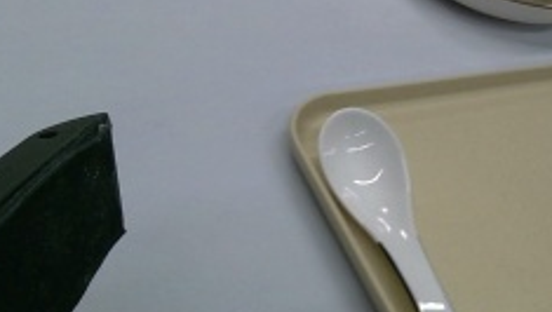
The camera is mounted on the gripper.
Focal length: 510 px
The z-distance from the camera to pixel (475, 188) is 0.251 m.
The depth of pixel (297, 71) is 0.305 m.
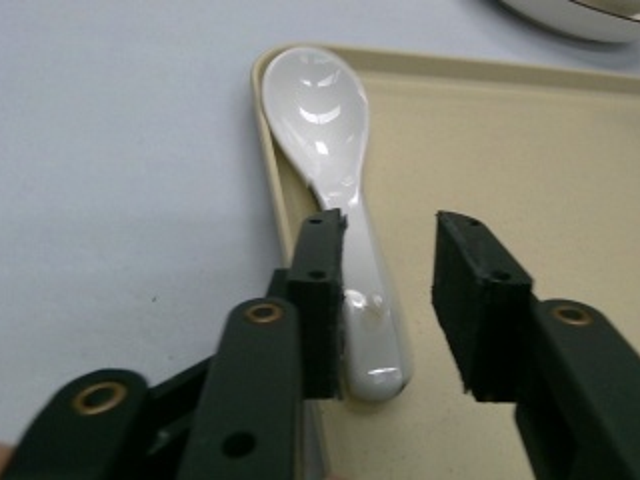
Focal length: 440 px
The z-distance from the camera to pixel (249, 323) is 0.070 m.
The depth of pixel (3, 299) is 0.118 m.
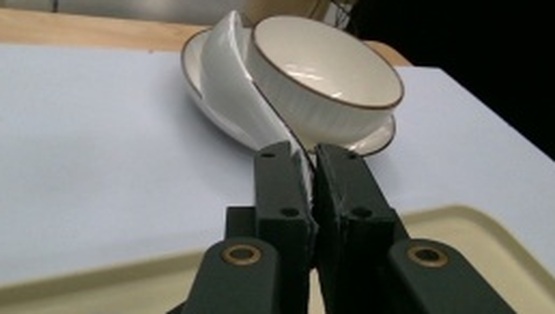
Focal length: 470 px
The z-distance from the camera to pixel (9, 127) is 0.279 m.
The depth of pixel (134, 130) is 0.319 m.
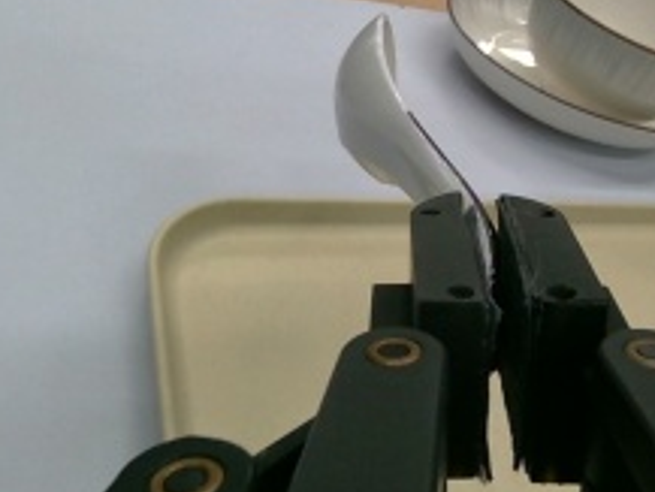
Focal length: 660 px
The z-distance from the camera to pixel (173, 182) is 0.263 m.
The depth of pixel (399, 70) is 0.382 m.
